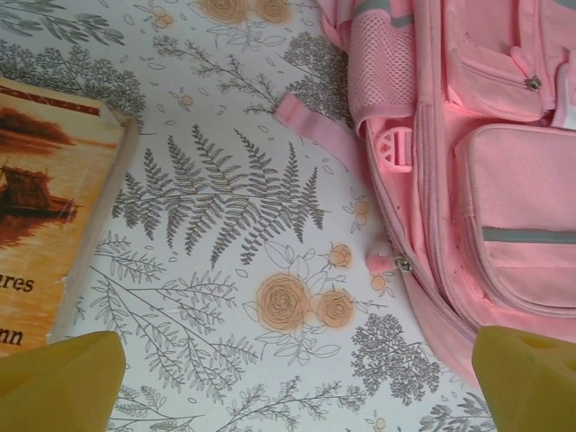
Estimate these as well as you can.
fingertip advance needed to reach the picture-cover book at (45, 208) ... 9.6 cm
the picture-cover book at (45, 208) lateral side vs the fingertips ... Left
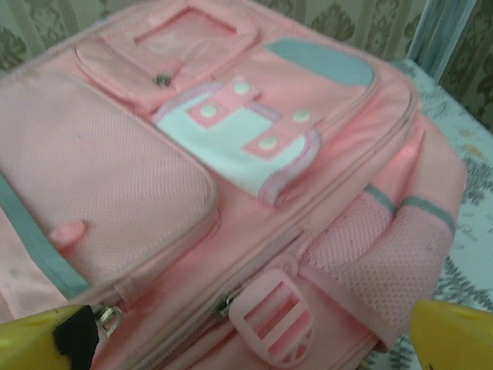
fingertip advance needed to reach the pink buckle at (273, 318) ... 3.5 cm
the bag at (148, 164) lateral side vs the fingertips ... Left
